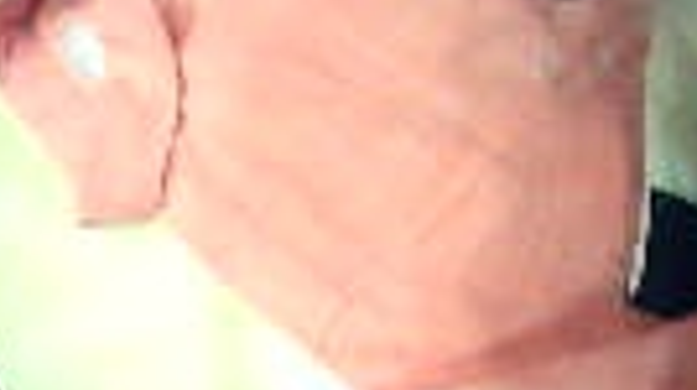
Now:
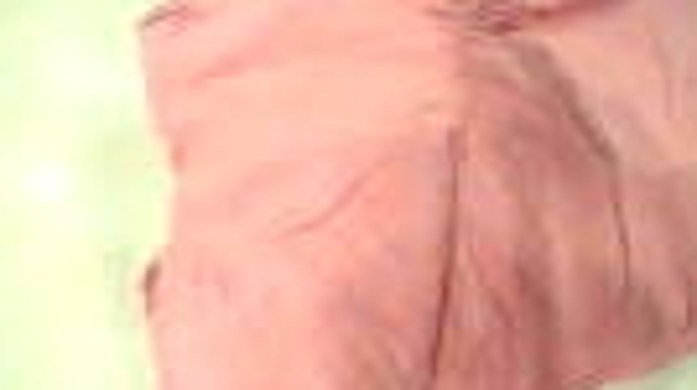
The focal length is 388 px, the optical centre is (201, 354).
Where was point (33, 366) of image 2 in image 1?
[33, 294]
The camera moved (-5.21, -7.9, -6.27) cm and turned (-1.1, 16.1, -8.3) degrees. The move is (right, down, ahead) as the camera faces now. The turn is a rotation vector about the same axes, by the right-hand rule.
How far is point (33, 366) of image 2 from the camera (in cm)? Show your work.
Same point in image 1: (33, 294)
Lens distortion: too large to triangulate
Estimated depth: about 28.2 cm
